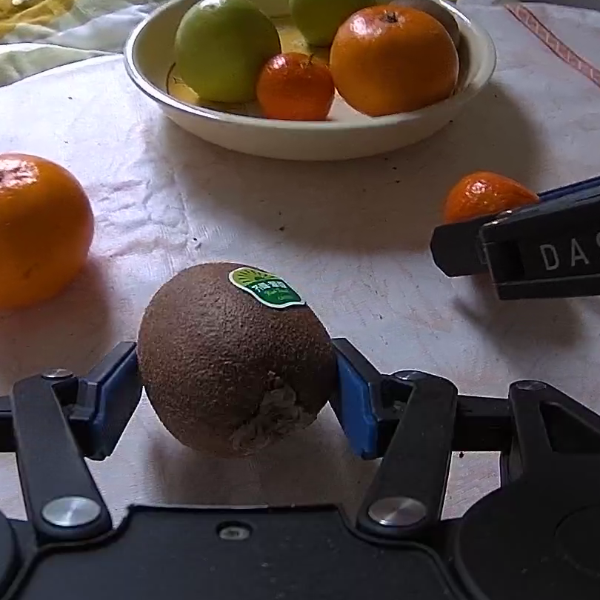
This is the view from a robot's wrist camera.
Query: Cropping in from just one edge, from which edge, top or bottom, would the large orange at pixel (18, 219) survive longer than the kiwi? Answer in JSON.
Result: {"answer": "bottom"}
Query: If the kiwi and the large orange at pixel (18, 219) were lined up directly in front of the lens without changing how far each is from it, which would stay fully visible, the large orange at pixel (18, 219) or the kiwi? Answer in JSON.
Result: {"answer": "the kiwi"}
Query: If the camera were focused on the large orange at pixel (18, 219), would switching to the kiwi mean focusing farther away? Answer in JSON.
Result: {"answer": "no"}
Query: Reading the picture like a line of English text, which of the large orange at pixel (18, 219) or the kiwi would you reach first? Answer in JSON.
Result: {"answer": "the large orange"}
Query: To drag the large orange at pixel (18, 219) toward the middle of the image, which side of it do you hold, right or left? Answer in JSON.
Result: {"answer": "right"}
